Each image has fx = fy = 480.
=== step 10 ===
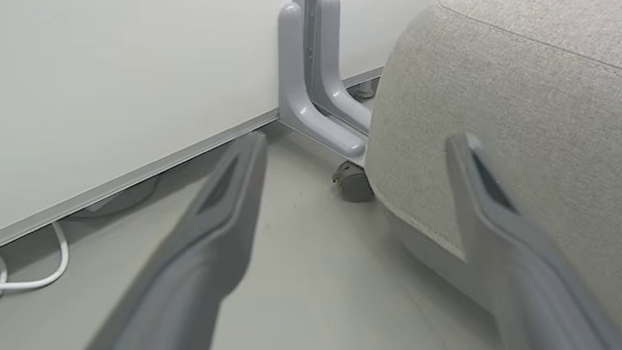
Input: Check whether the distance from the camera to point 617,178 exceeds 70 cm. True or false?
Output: false
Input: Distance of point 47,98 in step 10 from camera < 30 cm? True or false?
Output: false
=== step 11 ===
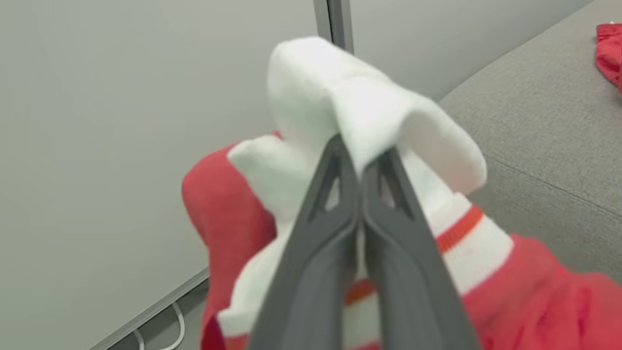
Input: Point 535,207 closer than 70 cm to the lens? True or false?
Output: true
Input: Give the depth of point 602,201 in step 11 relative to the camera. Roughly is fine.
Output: 40 cm
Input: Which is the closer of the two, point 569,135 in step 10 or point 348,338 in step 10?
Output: point 569,135 in step 10
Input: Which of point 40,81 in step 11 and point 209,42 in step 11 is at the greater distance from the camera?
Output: point 209,42 in step 11
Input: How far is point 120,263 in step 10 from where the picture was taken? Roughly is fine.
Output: 61 cm
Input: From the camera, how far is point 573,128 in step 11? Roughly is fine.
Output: 45 cm
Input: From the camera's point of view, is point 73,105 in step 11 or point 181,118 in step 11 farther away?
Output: point 181,118 in step 11
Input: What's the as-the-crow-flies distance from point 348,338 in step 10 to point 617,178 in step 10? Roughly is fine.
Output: 33 cm
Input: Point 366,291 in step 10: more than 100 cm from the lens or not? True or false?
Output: false
